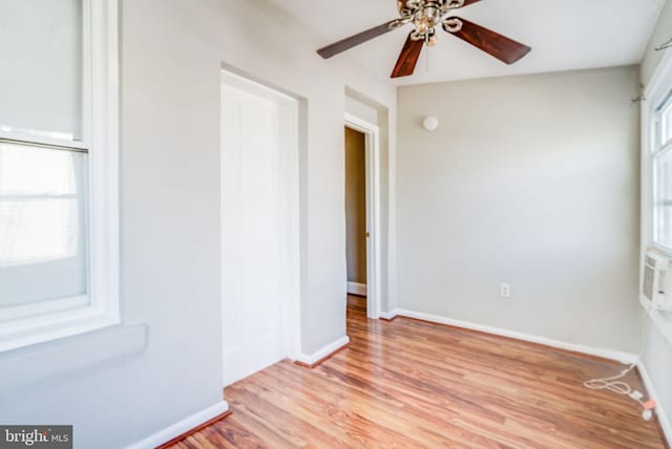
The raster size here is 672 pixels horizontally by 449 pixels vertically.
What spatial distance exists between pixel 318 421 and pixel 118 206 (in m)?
1.49

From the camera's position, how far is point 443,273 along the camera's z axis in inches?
134

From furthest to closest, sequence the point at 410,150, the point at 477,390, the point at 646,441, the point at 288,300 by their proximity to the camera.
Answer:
the point at 410,150 → the point at 288,300 → the point at 477,390 → the point at 646,441

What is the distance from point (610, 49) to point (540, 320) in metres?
2.16

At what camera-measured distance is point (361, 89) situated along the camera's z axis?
302 cm

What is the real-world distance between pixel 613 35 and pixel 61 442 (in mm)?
3707

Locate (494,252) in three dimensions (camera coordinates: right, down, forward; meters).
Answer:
(1.47, 0.26, 3.14)

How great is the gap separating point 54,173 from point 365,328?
2692 millimetres

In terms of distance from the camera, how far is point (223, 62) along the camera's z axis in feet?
6.20

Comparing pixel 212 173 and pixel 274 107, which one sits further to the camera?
pixel 274 107

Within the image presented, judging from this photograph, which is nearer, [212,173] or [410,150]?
[212,173]

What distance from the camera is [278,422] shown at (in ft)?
6.06

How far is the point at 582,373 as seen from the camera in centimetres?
243

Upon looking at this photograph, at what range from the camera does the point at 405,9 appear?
151 centimetres

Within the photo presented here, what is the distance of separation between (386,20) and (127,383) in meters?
2.50

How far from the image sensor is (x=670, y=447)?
165 cm

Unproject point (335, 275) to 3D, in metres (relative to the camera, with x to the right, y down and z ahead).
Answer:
(0.00, 0.42, 2.77)

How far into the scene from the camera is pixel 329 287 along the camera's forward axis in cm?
271

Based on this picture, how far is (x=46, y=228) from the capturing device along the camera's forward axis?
4.45 feet

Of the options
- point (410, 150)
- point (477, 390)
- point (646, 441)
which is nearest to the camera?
point (646, 441)

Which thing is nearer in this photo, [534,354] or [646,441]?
[646,441]

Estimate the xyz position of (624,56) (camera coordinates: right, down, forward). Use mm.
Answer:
(2105, -1231, 2475)

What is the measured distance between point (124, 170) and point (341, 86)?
1.83 meters
